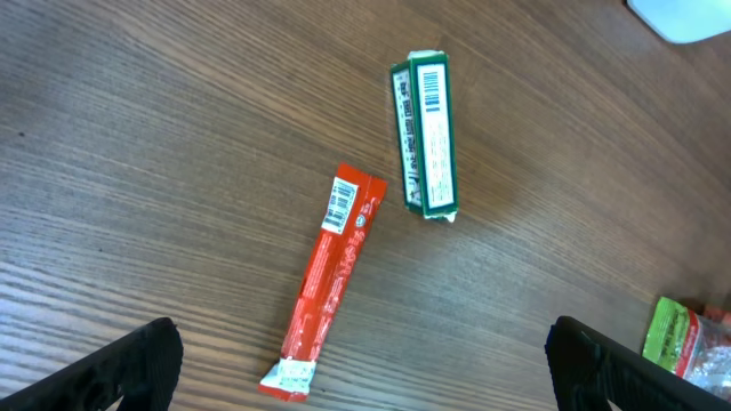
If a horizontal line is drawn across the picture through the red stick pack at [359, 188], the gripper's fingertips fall below it.
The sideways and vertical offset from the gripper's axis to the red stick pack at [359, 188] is 0.5 centimetres left and 2.2 centimetres down.
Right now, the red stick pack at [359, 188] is 15.0 centimetres from the gripper tips.
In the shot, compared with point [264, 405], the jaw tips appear higher.
